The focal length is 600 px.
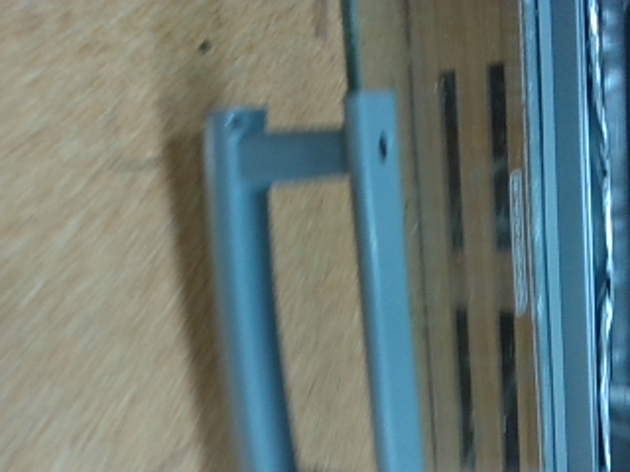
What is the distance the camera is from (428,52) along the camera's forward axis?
0.306 m

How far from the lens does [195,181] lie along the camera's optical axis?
0.186m

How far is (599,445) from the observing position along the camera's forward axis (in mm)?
314

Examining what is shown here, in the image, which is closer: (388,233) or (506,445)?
(388,233)

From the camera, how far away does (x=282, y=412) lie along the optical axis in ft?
0.598

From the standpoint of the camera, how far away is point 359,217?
14.8 centimetres

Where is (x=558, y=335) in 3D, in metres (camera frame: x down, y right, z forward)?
(0.050, 0.115, 0.298)

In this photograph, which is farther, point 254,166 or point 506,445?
point 506,445

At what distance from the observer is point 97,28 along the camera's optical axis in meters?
0.155

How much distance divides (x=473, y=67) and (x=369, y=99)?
0.550 ft

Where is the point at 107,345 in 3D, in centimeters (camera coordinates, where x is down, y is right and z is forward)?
(2.9, -5.7, 15.9)

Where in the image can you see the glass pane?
(463,236)

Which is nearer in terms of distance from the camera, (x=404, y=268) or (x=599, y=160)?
(x=404, y=268)

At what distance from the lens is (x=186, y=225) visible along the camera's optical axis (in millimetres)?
183

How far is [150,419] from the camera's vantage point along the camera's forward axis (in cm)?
17.2

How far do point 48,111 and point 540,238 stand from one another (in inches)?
8.60

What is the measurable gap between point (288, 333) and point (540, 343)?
131 millimetres

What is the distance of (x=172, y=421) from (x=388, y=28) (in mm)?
207
